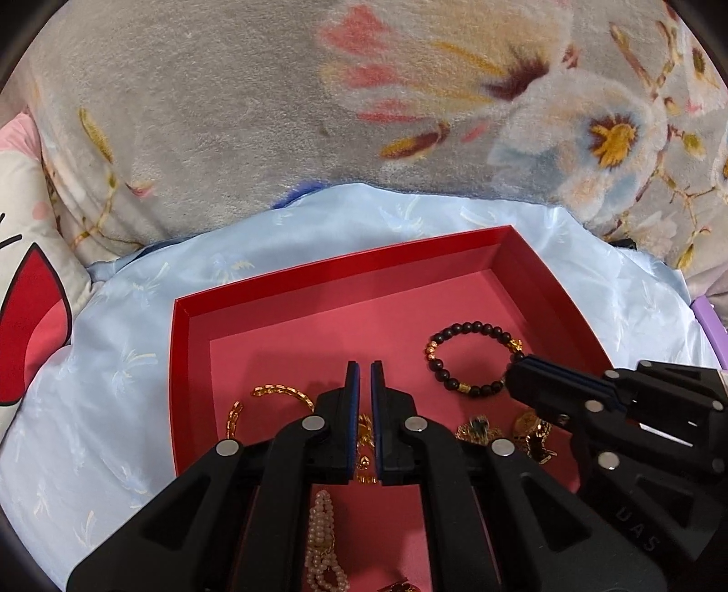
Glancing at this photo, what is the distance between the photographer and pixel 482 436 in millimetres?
142

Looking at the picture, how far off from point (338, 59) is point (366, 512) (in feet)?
0.897

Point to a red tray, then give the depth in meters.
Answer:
(191, 364), 0.139 meters

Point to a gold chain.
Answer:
(364, 437)

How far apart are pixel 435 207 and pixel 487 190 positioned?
0.210ft

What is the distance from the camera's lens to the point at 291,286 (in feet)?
0.553

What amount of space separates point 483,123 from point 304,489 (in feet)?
0.786

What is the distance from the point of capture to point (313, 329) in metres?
0.187

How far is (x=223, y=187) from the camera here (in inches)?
8.55

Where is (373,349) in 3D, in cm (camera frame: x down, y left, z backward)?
(3.5, -0.6, -18.0)

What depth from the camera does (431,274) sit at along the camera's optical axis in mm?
204

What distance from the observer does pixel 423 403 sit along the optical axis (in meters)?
0.158

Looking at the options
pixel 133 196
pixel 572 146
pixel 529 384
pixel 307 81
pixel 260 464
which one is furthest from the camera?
pixel 133 196

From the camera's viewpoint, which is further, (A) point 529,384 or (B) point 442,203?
(B) point 442,203

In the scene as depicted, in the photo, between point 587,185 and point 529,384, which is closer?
point 529,384

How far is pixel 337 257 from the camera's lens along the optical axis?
0.165 m

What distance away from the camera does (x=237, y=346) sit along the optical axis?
0.578ft

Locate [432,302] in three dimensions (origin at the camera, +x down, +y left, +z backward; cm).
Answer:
(0.5, -5.0, -20.3)

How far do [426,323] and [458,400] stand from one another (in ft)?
0.192
